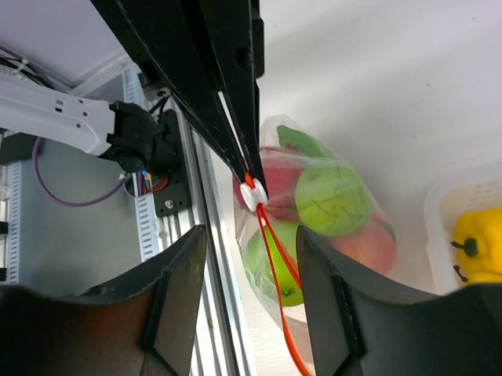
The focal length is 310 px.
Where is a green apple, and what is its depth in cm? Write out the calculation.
Position in the image: (332, 196)
Edges: (296, 204), (369, 198)
Apparent span = sqrt((369 - 296)**2 + (204 - 198)**2) = 73 px
Physical span ~ 6.8 cm
Depth = focal length * physical span / apparent span = 310 * 6.8 / 73 = 28.9 cm
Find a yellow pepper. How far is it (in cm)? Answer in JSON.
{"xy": [478, 229], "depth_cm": 30.1}
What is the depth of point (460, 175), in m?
0.284
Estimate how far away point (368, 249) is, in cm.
28.1
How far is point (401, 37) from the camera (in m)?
0.439
